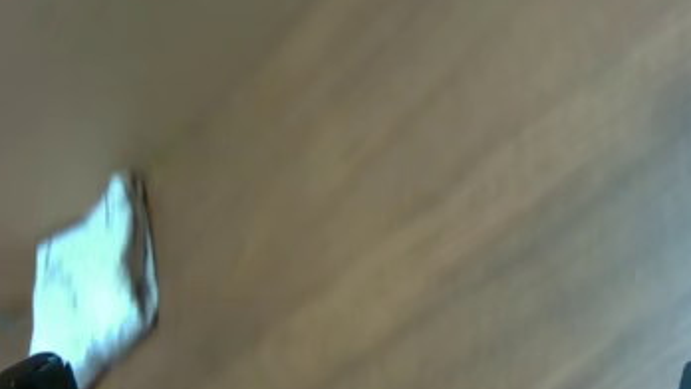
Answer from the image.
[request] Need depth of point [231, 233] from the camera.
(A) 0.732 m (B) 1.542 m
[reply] (A)
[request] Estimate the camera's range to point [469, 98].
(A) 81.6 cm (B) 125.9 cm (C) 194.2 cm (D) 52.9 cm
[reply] (D)
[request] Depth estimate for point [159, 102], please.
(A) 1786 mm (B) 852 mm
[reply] (B)
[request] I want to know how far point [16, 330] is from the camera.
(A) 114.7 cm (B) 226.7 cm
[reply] (A)
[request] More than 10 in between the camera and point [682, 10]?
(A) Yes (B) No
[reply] (A)
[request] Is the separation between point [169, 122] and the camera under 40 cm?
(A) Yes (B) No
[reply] (B)
